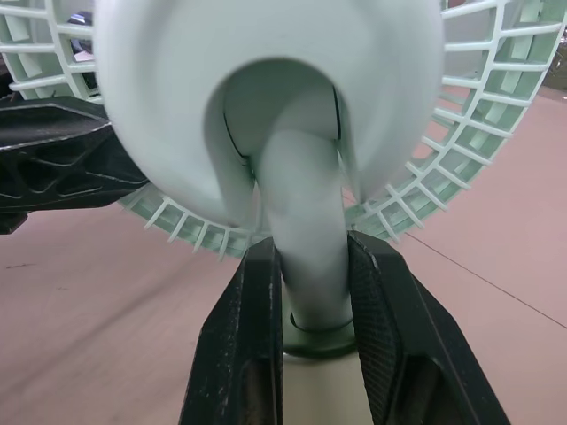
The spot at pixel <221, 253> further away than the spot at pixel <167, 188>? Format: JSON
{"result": true}
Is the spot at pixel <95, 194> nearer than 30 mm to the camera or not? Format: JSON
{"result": false}
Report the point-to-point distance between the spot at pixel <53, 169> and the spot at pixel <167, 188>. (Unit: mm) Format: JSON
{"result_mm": 28}
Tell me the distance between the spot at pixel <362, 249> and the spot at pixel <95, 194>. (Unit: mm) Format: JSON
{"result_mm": 59}
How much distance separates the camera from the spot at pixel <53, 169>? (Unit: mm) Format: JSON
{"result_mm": 72}
